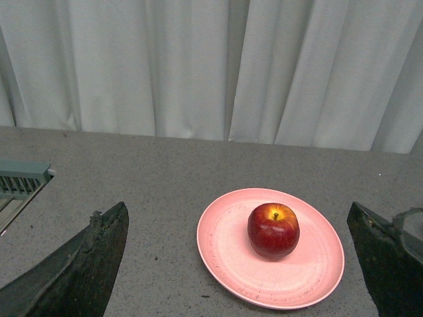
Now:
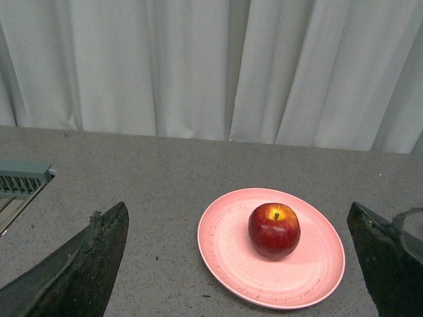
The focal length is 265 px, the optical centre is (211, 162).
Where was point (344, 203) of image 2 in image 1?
[344, 203]
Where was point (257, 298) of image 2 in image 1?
[256, 299]
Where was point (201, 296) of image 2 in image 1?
[201, 296]
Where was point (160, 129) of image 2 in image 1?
[160, 129]
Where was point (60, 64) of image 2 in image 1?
[59, 64]
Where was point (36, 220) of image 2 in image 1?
[35, 220]
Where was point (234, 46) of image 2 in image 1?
[233, 46]
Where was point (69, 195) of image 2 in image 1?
[68, 195]
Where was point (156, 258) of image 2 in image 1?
[156, 258]
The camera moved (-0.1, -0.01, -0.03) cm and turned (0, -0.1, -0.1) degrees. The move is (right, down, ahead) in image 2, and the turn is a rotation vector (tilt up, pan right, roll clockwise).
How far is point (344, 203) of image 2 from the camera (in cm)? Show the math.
Match in image 1: (344, 203)
Lens distortion: small
With the camera's turn undone = (344, 203) rotated by (0, 0.1, 0.1) degrees = (345, 203)
Parallax in x = 345 - 344 = 1 px, too small to triangulate
Depth ≈ 53.6 cm
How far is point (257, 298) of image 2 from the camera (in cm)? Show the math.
Match in image 1: (256, 299)
Lens distortion: small
With the camera's turn undone = (256, 299) rotated by (0, 0.1, 0.1) degrees = (256, 299)
Parallax in x = 256 - 257 = -1 px, too small to triangulate
Depth ≈ 34.7 cm
